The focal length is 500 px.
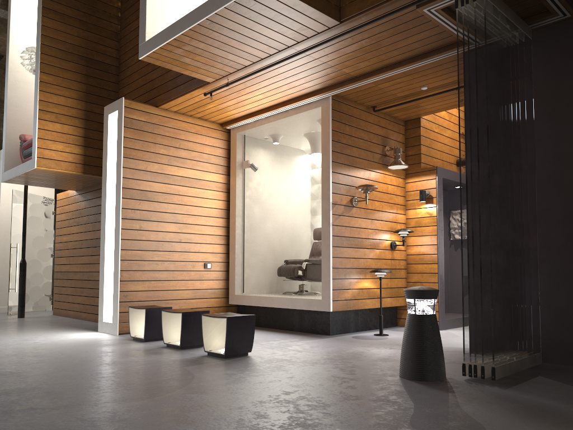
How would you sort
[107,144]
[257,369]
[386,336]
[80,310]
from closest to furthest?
1. [257,369]
2. [386,336]
3. [107,144]
4. [80,310]

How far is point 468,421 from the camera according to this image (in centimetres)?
268

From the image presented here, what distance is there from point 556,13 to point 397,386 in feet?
11.1

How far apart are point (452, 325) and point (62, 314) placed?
6.64 meters

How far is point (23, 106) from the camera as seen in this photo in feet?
26.6

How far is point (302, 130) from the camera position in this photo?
739 centimetres

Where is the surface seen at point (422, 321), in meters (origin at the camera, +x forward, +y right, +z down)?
(3.74, 1.03, 0.62)

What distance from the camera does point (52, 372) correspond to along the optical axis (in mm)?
3976

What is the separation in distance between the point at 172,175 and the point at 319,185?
2.71m

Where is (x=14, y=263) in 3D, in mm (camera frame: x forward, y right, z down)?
(9151, -5016, 436)

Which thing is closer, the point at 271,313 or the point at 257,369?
the point at 257,369

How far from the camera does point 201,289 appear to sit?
7.23 meters

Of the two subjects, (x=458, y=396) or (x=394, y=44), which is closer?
(x=458, y=396)

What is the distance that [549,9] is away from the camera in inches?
163

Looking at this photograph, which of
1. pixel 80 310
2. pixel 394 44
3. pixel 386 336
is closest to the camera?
pixel 394 44

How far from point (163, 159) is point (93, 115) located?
4.91ft

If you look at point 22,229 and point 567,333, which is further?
point 22,229

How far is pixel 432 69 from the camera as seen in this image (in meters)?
5.52

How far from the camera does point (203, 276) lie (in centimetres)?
724

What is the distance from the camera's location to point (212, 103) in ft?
21.9

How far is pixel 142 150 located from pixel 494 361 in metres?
5.05

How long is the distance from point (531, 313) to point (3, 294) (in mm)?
9384

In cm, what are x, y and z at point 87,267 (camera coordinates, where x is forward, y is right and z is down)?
(821, -331, 46)
